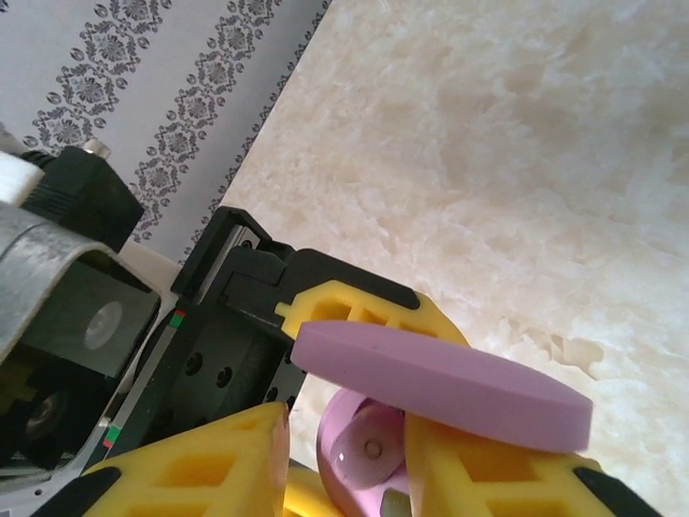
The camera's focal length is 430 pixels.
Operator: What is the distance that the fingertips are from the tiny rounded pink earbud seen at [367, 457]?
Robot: 13 millimeters
